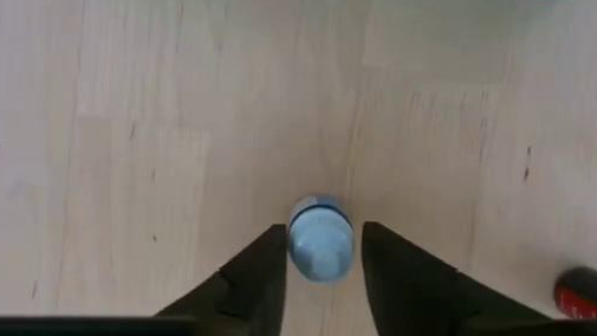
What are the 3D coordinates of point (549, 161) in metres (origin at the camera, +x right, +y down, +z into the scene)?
(0.083, -0.002, 0.128)

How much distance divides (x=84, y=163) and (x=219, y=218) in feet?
0.161

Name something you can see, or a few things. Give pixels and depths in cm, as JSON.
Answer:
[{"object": "table", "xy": [89, 136], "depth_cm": 12.7}, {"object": "little bottle", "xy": [322, 238], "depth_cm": 9.8}]

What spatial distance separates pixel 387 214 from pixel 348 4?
2.76 inches

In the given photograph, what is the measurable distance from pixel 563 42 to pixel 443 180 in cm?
5.9

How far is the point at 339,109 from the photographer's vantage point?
12.7 centimetres

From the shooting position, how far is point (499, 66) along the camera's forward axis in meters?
0.126

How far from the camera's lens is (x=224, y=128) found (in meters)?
0.127

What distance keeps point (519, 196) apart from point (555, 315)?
4.3cm

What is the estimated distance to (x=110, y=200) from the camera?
0.128 meters

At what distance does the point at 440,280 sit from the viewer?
0.230 feet

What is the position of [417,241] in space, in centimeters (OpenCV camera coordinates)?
(4.0, 2.5, 12.9)

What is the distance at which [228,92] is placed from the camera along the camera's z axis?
12.6 cm

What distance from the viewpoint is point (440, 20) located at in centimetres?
12.5

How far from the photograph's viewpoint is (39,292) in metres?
0.130
